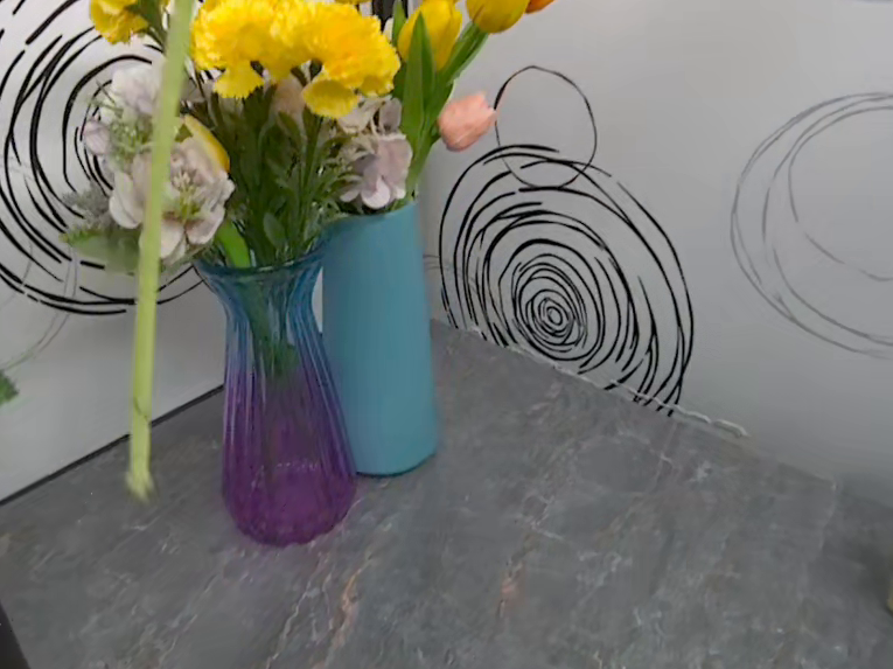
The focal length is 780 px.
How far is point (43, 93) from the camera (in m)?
0.664
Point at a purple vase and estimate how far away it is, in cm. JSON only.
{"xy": [290, 482], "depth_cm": 58.5}
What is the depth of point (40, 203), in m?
0.685
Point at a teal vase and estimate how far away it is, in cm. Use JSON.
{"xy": [375, 249], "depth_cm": 58.3}
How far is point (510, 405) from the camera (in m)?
0.737
